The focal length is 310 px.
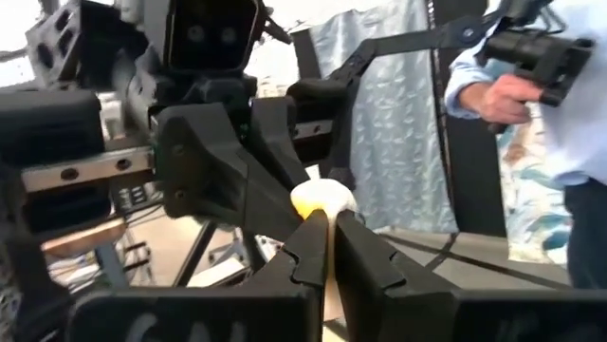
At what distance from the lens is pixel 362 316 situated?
0.232 feet

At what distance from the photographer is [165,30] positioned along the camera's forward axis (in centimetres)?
15.1

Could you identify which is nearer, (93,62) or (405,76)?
(93,62)

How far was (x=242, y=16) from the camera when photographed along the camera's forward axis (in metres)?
0.160

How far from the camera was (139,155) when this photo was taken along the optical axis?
14.2 centimetres

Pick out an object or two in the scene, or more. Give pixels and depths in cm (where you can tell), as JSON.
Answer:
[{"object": "person", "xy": [580, 123]}, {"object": "small pale donut", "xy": [321, 199], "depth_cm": 11.0}]

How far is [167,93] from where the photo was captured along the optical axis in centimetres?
15.8

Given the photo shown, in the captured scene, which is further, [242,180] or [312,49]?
[312,49]

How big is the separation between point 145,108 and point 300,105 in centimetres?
9.2

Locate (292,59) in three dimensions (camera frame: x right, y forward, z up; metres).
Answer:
(-0.102, 2.363, 0.880)

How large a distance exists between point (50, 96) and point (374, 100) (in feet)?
7.331

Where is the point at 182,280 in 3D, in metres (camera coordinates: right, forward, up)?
(-0.226, 0.561, -0.196)

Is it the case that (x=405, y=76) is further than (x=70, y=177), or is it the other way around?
(x=405, y=76)

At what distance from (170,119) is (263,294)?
11.6 cm

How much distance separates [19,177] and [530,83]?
718 millimetres

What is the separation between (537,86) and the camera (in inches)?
22.10

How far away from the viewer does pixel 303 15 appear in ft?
7.458

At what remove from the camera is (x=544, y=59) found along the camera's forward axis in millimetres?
548
